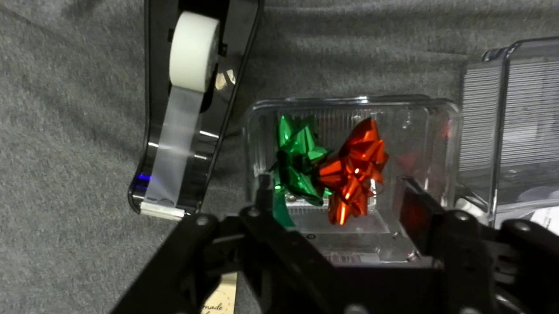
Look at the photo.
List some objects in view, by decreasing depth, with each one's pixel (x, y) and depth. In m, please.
1. clear plastic container: [509, 168]; 0.266 m
2. red gift bow: [362, 159]; 0.185 m
3. white tape roll: [193, 58]; 0.176 m

